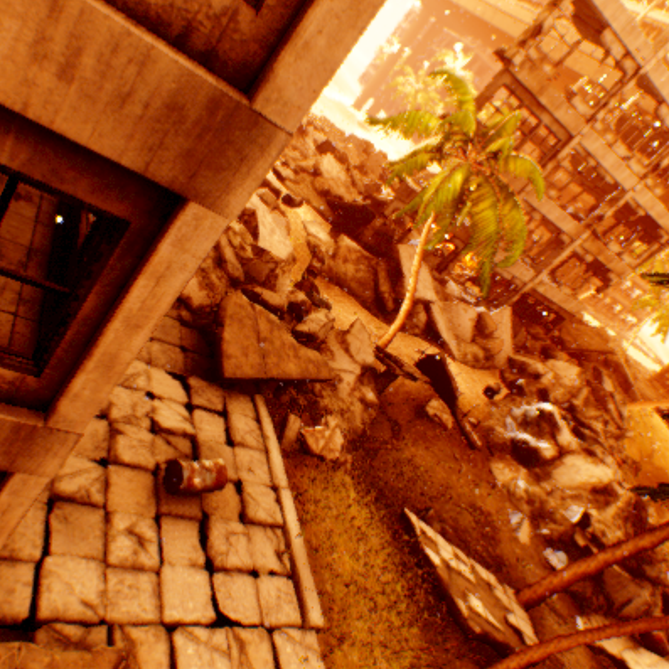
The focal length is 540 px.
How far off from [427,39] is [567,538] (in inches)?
3018

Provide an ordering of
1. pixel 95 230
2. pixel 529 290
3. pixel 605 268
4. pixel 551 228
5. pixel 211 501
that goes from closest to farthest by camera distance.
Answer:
pixel 95 230, pixel 211 501, pixel 529 290, pixel 605 268, pixel 551 228

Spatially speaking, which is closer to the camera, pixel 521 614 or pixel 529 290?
pixel 521 614

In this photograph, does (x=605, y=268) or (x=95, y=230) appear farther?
(x=605, y=268)

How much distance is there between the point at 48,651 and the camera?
19.0ft

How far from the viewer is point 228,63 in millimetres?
2908

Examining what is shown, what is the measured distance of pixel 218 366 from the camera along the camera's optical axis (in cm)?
1138

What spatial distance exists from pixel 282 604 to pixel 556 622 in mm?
9704

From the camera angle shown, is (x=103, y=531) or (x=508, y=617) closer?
(x=103, y=531)

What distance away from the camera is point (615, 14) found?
64.8 feet

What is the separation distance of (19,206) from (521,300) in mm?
30093

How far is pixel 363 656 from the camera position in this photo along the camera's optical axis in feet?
30.6

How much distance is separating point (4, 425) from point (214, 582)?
5.28 meters

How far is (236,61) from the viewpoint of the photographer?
292 centimetres

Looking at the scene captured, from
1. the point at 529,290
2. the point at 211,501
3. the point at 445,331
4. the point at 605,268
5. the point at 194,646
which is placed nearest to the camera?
the point at 194,646

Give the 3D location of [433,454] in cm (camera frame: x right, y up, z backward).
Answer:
(308, -377, -1737)

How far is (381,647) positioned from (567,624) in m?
7.58

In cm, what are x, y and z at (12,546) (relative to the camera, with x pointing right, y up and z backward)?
(-411, -270, -664)

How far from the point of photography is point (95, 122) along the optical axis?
9.14ft

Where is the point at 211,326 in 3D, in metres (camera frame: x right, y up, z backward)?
(-3.01, 0.21, -12.88)

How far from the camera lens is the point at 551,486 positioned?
781 inches

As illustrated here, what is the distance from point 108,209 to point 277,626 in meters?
7.48

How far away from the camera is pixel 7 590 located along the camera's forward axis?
632 centimetres
